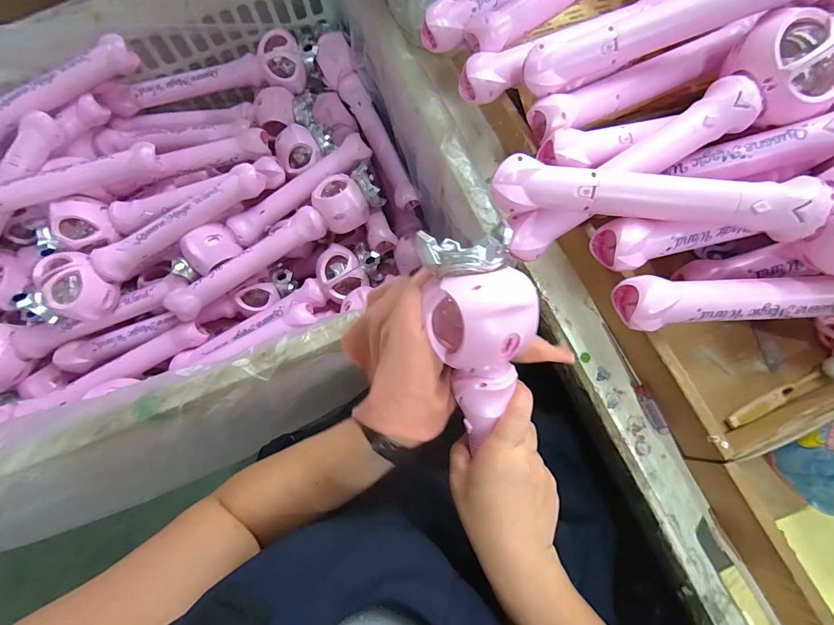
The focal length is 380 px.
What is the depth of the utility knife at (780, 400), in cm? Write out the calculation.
Opposite edges: (726, 425), (823, 374)
True size across the line of sight: about 11.1 cm
Apparent size = sqrt((823 - 726)^2 + (425 - 374)^2) = 110 px
Distance from the camera = focal length * true size / apparent size = 380 * 11.1 / 110 = 38.3 cm
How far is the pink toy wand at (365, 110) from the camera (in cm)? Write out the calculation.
Opposite edges: (323, 34), (403, 209)
True size across the line of sight: about 33.5 cm
Apparent size = sqrt((403 - 323)^2 + (209 - 34)^2) = 192 px
Distance from the camera = focal length * true size / apparent size = 380 * 33.5 / 192 = 66.3 cm
